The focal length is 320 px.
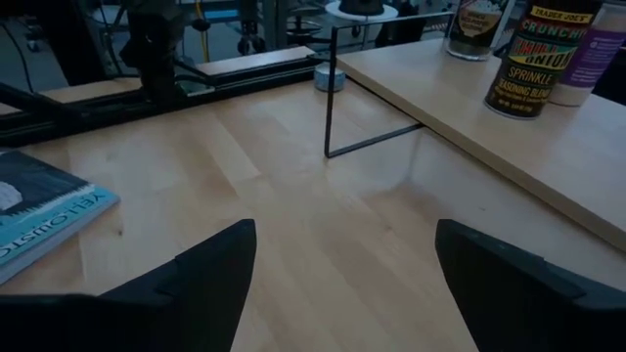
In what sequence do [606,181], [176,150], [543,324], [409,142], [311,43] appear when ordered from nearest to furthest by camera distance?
[543,324] < [606,181] < [176,150] < [409,142] < [311,43]

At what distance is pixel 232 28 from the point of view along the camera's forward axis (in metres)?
2.96

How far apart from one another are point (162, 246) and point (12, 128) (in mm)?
333

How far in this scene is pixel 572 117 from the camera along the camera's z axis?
11.30 inches

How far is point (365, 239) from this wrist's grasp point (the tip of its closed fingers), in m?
0.26

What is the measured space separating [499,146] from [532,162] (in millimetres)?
26

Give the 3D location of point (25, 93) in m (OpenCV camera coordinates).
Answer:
(-0.401, -0.115, 0.435)

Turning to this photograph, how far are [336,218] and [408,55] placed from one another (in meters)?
0.22

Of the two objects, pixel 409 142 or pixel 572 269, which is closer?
pixel 572 269

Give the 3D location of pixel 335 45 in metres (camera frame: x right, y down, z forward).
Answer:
(0.024, -0.151, 0.365)

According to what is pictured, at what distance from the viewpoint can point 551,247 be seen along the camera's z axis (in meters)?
0.36

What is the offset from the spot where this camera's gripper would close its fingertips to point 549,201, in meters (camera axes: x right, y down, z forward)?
(0.149, -0.001, 0.105)

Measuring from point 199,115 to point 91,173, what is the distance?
0.618 ft

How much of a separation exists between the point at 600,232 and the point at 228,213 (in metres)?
0.33

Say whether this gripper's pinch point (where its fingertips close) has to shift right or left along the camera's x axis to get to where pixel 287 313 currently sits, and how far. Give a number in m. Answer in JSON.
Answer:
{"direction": "left", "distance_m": 0.036}

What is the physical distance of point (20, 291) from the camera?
290 millimetres

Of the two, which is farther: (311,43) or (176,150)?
(311,43)

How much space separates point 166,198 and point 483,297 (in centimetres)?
38.4

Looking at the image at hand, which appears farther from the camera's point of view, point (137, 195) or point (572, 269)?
point (137, 195)

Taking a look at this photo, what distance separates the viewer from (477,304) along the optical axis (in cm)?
8.2

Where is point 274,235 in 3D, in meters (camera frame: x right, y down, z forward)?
(-0.045, 0.066, 0.356)

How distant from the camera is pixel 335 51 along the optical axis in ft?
1.21

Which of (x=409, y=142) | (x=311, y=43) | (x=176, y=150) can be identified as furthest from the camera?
(x=311, y=43)

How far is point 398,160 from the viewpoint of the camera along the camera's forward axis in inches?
18.60

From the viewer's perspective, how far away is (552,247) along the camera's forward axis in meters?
0.36

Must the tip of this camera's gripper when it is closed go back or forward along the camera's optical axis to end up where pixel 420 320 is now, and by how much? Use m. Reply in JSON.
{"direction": "forward", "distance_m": 0.178}

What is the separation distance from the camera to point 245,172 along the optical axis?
43.6 cm
